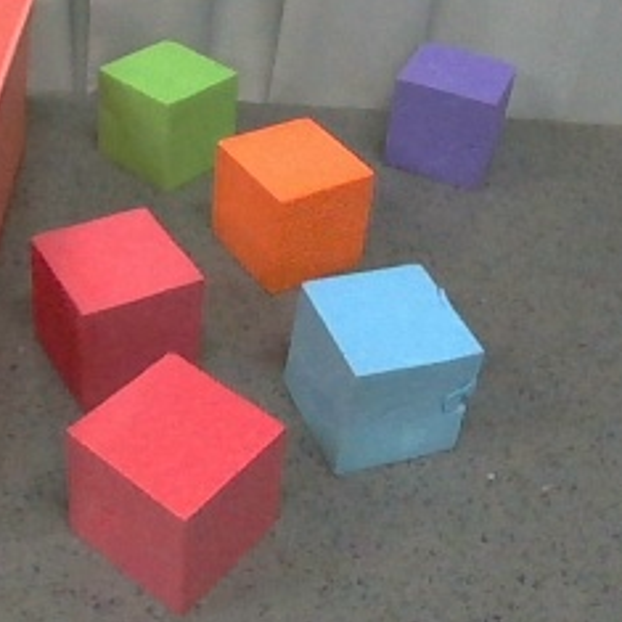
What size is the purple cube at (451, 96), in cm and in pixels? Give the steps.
True size ≈ 8.2 cm
Opposite edges: (430, 175), (464, 50)
Size in the image = √((464 - 430)² + (175 - 50)²) = 130 px
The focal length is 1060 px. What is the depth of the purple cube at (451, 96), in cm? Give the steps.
Distance from the camera = focal length × true size / size in the image = 1060 × 8.2 / 130 = 66.9 cm
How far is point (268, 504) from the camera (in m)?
0.414
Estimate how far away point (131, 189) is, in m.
0.635
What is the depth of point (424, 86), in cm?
63.4
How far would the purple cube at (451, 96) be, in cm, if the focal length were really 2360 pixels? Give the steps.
Distance from the camera = focal length × true size / size in the image = 2360 × 8.2 / 130 = 148.9 cm
